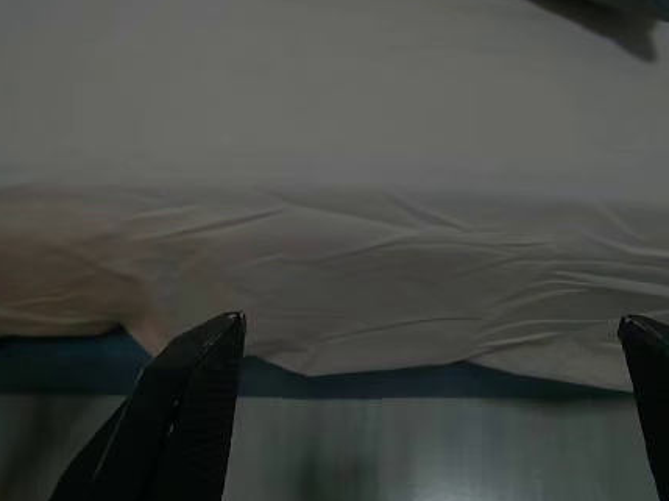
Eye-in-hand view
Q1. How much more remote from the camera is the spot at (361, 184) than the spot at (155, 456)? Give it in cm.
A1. It's 31cm deeper.

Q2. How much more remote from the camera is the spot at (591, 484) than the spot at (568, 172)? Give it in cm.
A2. It's 31cm deeper.

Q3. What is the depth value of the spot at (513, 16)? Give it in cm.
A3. 43cm or so.

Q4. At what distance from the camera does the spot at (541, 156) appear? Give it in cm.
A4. Roughly 39cm from the viewpoint.

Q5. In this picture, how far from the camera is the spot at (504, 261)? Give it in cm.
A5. Around 41cm.

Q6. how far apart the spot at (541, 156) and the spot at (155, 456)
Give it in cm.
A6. The distance is about 36cm.

